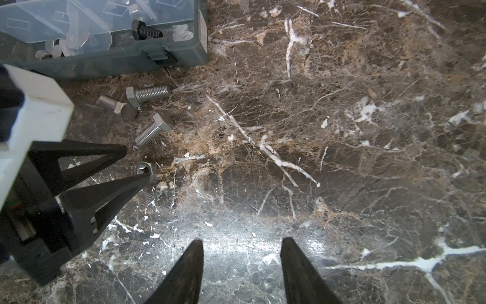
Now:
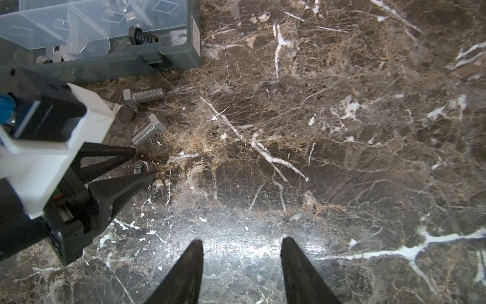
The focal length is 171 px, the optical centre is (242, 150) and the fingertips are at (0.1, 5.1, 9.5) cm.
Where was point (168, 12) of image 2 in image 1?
[173, 5]
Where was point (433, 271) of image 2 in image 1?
[450, 284]
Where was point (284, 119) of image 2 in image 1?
[295, 121]
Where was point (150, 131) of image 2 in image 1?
[154, 131]
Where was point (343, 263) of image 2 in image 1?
[355, 273]
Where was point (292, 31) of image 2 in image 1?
[305, 26]
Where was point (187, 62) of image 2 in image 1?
[193, 59]
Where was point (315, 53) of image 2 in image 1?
[329, 51]
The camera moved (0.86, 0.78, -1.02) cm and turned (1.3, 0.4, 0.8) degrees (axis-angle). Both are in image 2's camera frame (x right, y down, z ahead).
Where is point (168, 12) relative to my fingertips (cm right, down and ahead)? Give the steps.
Match in image 1: (173, 5)
Lens distortion: small
Corrected for the turn = (173, 5) rotated by (-1.3, -0.4, -0.8) degrees = (171, 12)
Disparity in x = 171 − 168 = 3 px, too small to triangulate
Estimated depth ≈ 22.1 cm
Right of the camera ≈ -9.6 cm
Down from the camera ≈ -16.7 cm
From the fingertips = (right, down, depth) − fingertips = (-9.6, -16.7, 22.1) − (0.1, 5.1, 9.5) = (-9.7, -21.8, 12.6) cm
Would closing now pinch that exact spot? no
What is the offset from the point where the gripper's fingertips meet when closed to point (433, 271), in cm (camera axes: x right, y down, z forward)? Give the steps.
Match in image 1: (450, 284)
Lens distortion: small
Corrected for the turn = (450, 284) rotated by (-1.3, -0.4, -0.8) degrees = (453, 286)
Disparity in x = 453 − 433 = 20 px
Pixels from centre = 453 − 242 = 211 px
Depth = (focal length × move right − pixels from centre × move ahead) / disparity = (171 × 0.86 − 211 × (-1.02)) / 20 = (147.06 − (-215.22)) / 20 = 362.28 / 20 = 18.1 cm
Right of the camera ≈ 20.3 cm
Down from the camera ≈ 11.9 cm
From the fingertips = (right, down, depth) − fingertips = (20.3, 11.9, 18.1) − (0.1, 5.1, 9.5) = (20.2, 6.8, 8.6) cm
Would closing now pinch that exact spot? no
